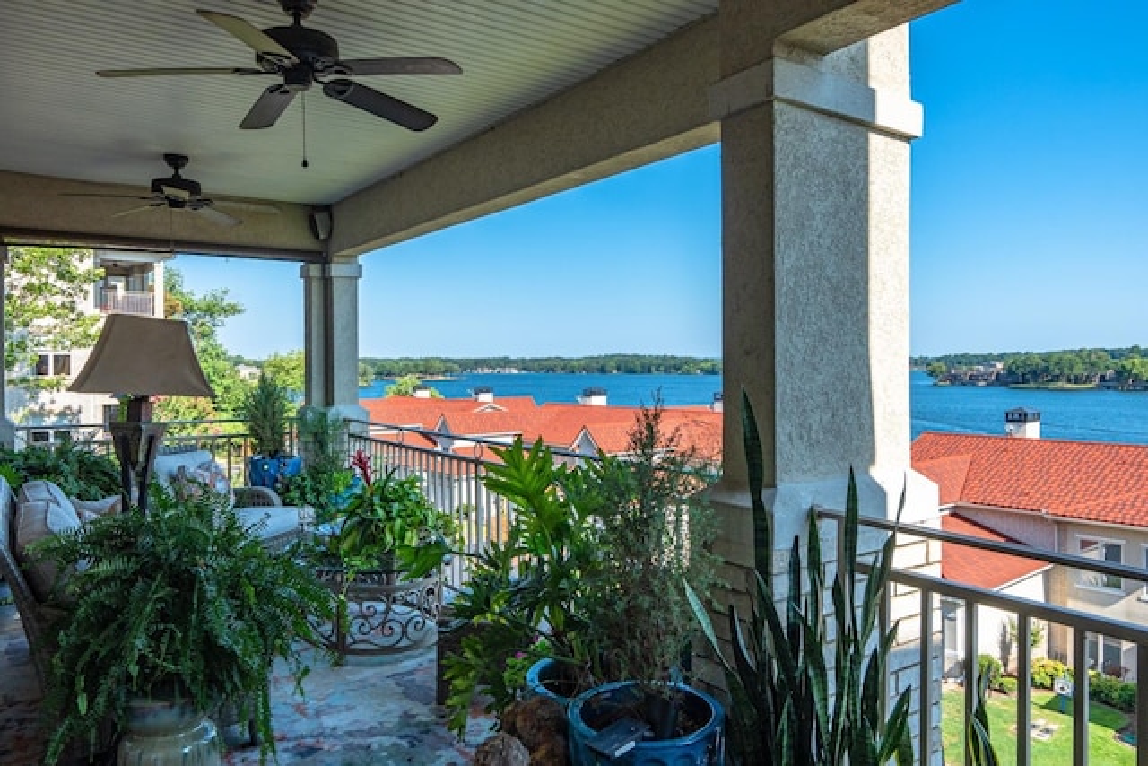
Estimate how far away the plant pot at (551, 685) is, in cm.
223.6
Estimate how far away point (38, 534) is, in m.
2.395
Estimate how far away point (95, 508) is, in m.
3.838
